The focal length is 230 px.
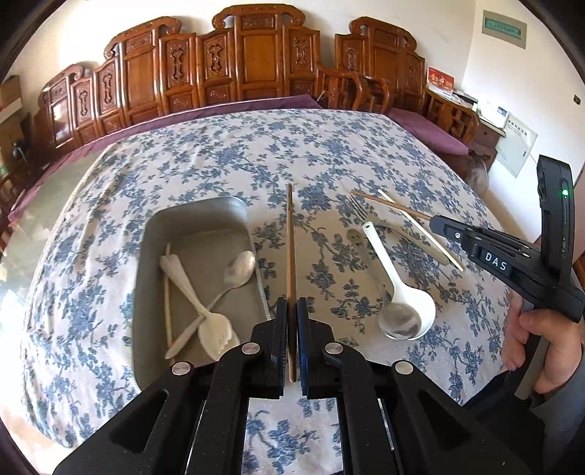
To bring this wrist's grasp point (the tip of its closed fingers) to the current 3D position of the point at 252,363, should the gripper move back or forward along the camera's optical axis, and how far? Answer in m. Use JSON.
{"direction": "back", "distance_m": 0.054}

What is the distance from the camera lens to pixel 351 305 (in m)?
0.23

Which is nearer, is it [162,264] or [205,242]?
[162,264]

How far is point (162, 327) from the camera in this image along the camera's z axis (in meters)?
0.20

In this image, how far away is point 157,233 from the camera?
23.7 cm

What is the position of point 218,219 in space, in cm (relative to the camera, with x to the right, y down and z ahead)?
(-9.2, -3.6, 26.9)

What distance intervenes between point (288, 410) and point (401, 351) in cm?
12.8

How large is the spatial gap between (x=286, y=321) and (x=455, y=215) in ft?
1.33

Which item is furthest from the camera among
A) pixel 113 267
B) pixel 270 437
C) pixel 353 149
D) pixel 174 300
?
pixel 353 149

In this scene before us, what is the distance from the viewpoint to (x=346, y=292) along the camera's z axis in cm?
24.1

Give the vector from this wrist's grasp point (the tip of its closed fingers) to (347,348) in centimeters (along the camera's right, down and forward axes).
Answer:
(2.2, 0.4, -5.0)

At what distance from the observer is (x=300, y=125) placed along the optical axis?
0.53 meters

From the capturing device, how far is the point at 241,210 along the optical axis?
254mm

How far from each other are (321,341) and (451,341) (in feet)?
0.73

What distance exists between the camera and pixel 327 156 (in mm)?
419

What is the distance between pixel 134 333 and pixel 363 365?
179 mm

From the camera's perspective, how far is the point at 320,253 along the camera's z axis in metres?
0.27

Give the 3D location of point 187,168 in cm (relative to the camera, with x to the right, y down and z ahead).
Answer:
(-20.5, -15.6, 38.4)

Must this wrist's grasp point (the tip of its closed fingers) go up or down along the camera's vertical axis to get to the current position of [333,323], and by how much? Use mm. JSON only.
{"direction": "down", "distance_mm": 42}

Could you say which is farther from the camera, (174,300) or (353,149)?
(353,149)

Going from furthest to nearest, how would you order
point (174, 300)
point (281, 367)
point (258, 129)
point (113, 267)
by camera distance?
point (258, 129)
point (113, 267)
point (174, 300)
point (281, 367)

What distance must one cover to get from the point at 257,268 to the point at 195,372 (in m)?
0.17

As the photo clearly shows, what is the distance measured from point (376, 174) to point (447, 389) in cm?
37.6

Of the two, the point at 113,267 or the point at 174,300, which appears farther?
the point at 113,267

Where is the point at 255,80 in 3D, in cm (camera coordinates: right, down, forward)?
(-20.4, -94.0, 99.2)

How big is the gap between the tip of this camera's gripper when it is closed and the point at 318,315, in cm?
10.3

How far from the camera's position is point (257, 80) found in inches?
39.05
